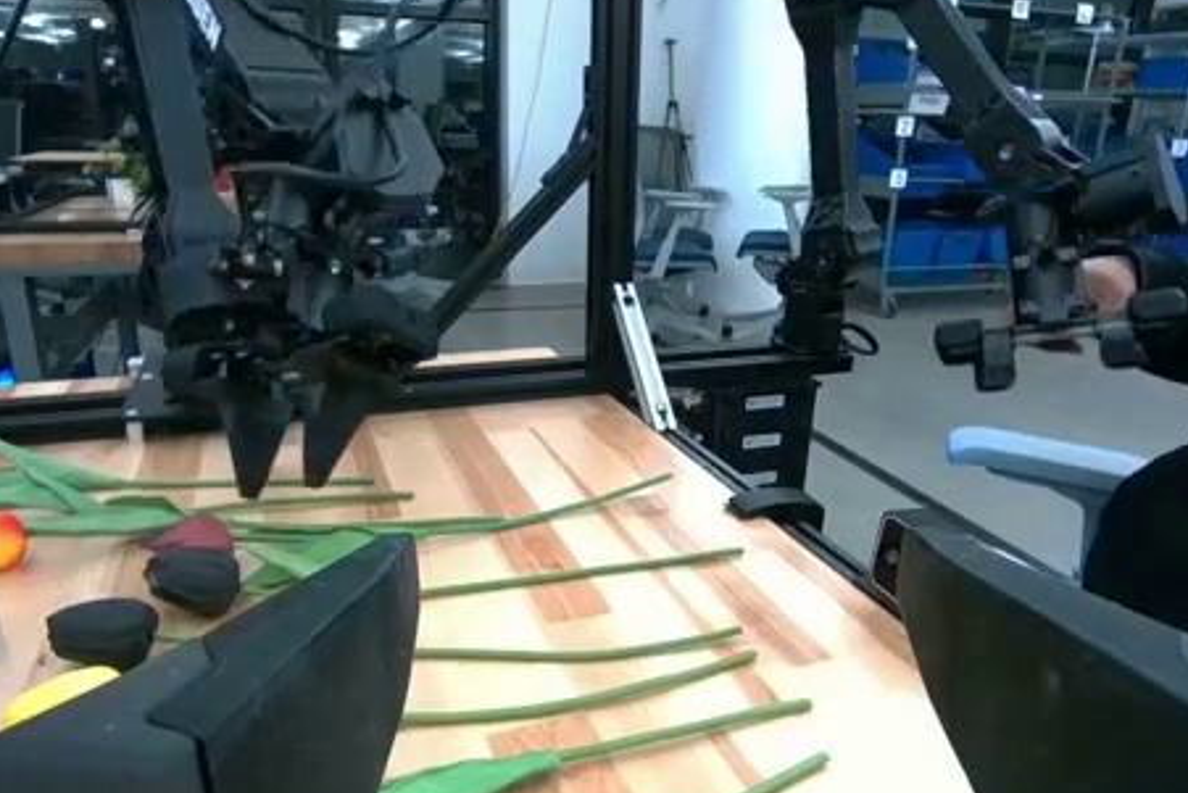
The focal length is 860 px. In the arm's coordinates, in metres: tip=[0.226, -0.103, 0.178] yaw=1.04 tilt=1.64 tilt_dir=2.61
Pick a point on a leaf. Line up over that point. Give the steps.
Leaf: pixel (441, 791)
Spot straight below the gripper: below the image
Offset right in the image ≈ -0.066 m
Offset up in the image ≈ 0.189 m
Image right, in the arm's axes = (cos(yaw), sin(yaw)) = (cos(1.04), sin(1.04)) = (0.506, 0.862)
Image up, in the arm's axes = (-sin(yaw), cos(yaw)) = (-0.862, 0.506)
Move = offset right * image right + offset up * image up = -0.066 * (0.506, 0.862) + 0.189 * (-0.862, 0.506) = (-0.196, 0.039) m
Goal = tip + move = (0.226, -0.103) + (-0.196, 0.039) = (0.030, -0.064) m
Distance to move = sqrt((-0.196)^2 + 0.039^2) = 0.200 m
Lined up already (within 0.02 m)? 0.200 >= 0.02, so no
